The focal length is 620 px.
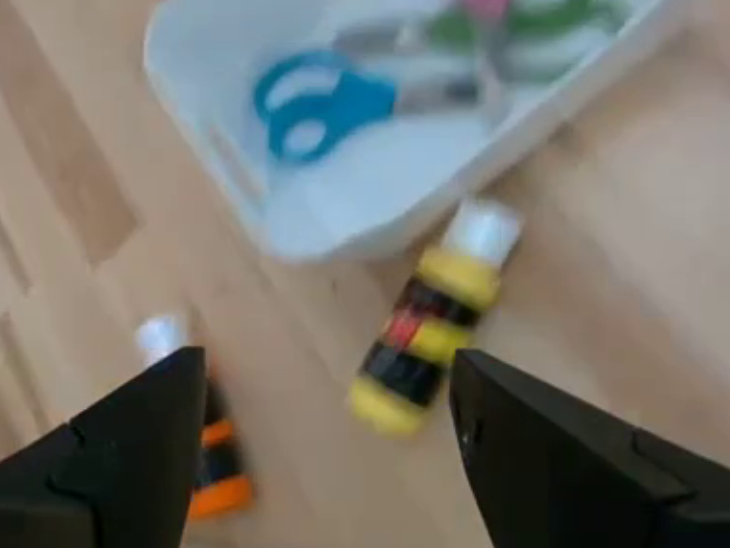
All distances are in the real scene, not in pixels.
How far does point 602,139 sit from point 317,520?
0.211 meters

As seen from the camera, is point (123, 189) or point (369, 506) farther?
point (123, 189)

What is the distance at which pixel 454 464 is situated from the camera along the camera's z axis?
0.915 feet

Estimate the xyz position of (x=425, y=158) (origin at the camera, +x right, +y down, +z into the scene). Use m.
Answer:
(0.027, -0.053, 0.295)

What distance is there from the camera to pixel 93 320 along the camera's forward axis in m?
0.352

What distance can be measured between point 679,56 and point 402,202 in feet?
0.408

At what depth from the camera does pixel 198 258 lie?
33.4cm

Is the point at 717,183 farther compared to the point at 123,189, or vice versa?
the point at 123,189

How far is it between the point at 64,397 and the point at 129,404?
0.318 meters

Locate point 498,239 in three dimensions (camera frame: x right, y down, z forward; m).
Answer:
(0.052, -0.014, 0.259)

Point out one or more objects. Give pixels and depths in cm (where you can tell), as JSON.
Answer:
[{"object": "yellow bottle", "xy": [429, 318], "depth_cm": 25.7}, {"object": "scissors", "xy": [333, 91], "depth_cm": 30.8}, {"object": "white tray", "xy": [231, 129]}]

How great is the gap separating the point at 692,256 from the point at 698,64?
0.077 metres

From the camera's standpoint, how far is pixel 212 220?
1.096ft

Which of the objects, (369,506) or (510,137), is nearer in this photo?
(510,137)

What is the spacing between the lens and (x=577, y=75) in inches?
9.06

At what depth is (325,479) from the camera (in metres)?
0.296

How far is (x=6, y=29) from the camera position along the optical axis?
0.410 metres

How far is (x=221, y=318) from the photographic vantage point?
325 mm
